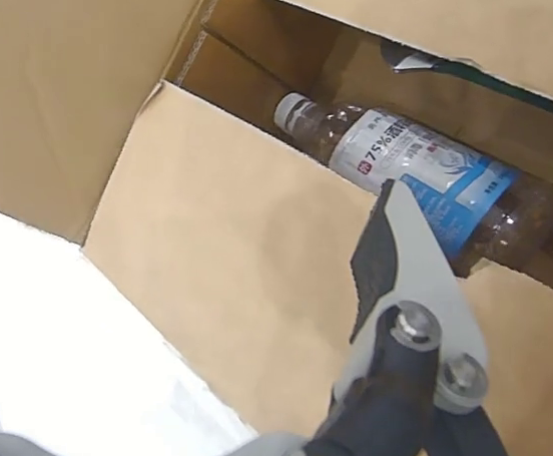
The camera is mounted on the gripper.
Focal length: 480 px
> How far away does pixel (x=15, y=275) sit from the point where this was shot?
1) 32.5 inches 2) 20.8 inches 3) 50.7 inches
2)
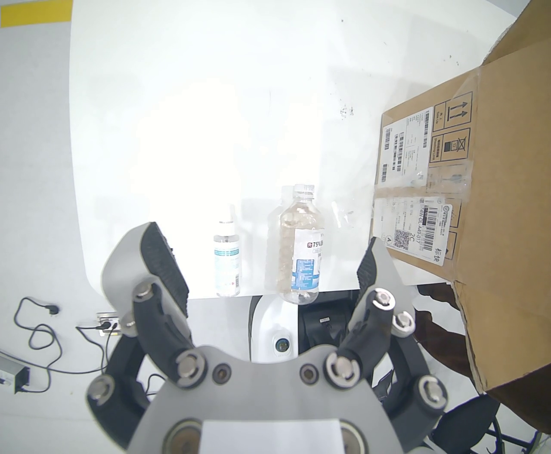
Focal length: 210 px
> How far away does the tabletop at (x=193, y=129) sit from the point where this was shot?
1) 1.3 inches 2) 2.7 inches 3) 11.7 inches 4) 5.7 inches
3)
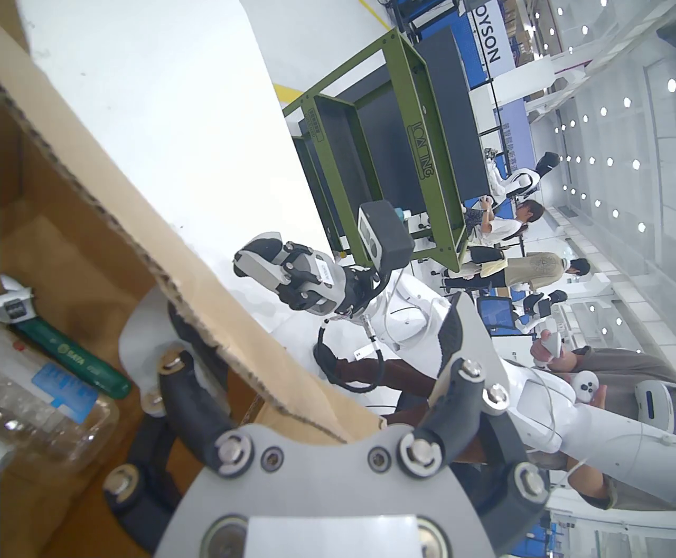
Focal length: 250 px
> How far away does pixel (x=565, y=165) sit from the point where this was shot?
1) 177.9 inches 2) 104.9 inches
1)
